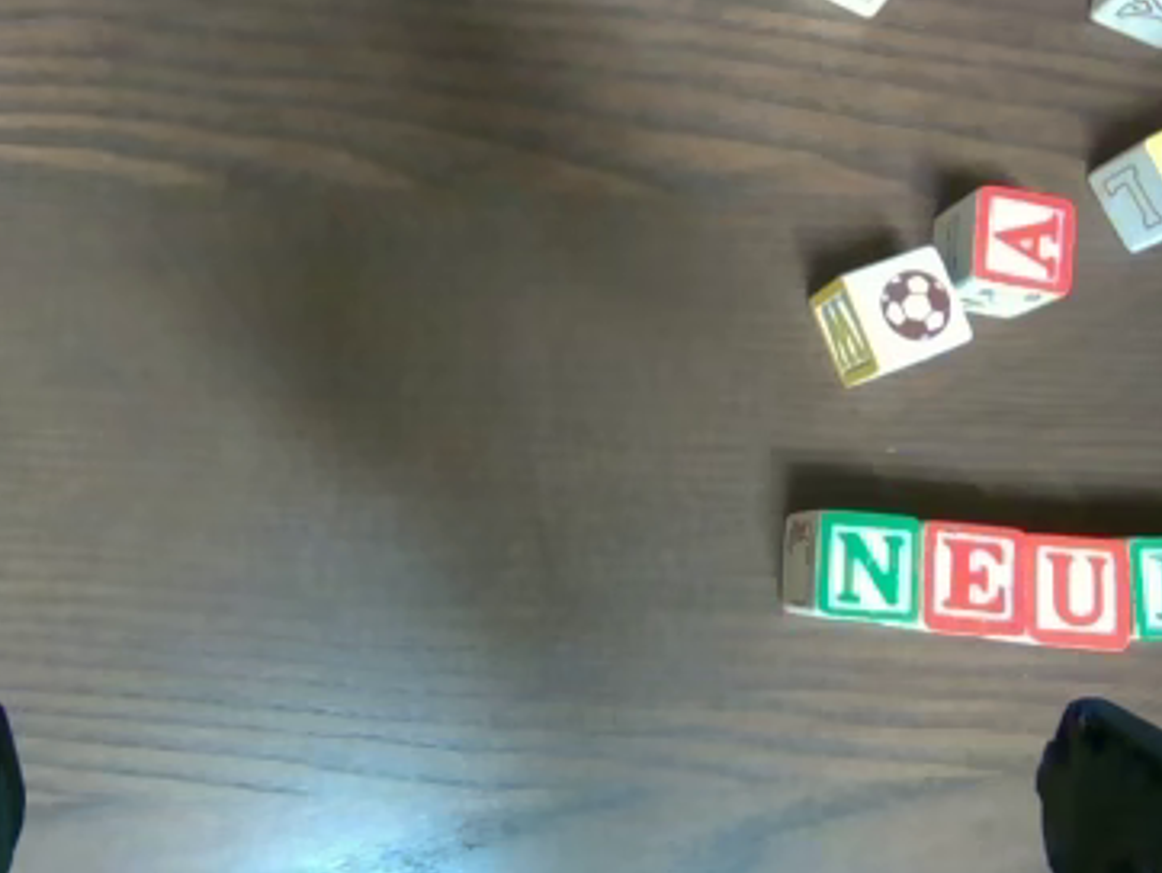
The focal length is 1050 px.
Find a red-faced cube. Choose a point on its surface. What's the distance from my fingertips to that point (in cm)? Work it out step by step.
Where the fingertips would meet: pixel (511, 762), depth ≈ 9.5 cm
Red-faced cube: pixel (1080, 595), depth ≈ 28.7 cm
Forward = object depth - fingertip depth = 28.7 - 9.5 = 19.2 cm
Right of the fingertips ≈ 15.6 cm
Down from the fingertips ≈ 2.2 cm
Straight-line distance = √(forward² + right² + down²) = √(19.2² + 15.6² + 2.2²) = 24.8 cm
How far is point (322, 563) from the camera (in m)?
0.30
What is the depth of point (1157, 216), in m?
0.32
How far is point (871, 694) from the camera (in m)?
0.31
